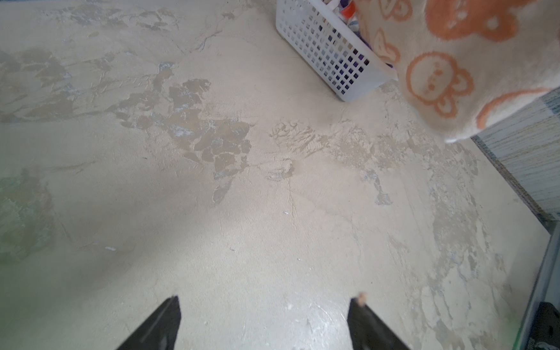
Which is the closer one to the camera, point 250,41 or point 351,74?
point 351,74

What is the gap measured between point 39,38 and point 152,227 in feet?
0.877

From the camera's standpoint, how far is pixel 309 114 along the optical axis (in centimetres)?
35.3

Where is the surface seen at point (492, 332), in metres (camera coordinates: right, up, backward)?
(0.294, -0.203, -0.334)

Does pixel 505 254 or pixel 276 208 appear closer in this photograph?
pixel 276 208

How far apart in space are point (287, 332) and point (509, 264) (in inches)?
16.07

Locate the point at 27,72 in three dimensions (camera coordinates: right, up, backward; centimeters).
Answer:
(-29.1, 11.0, -22.1)

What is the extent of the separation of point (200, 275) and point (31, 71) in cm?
29.3

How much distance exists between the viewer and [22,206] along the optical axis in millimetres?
184

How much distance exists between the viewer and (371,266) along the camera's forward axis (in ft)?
0.979

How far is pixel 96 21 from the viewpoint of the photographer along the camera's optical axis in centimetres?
27.3

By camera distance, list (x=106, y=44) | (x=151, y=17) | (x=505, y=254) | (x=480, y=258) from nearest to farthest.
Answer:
(x=106, y=44)
(x=151, y=17)
(x=480, y=258)
(x=505, y=254)

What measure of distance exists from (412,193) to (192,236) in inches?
13.63

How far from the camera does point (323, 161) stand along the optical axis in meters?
0.330

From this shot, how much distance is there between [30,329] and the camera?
16.4cm

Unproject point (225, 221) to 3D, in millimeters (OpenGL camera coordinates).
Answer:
(-65, -50, -248)

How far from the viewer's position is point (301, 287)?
255 millimetres

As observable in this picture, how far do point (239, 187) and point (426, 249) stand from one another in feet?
0.959

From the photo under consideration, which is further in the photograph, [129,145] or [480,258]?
[480,258]

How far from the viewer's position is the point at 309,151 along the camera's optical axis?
32.7cm

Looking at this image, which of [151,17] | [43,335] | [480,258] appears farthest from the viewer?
[480,258]

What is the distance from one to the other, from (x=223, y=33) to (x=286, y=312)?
39.1 centimetres

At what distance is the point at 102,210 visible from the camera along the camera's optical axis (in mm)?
207
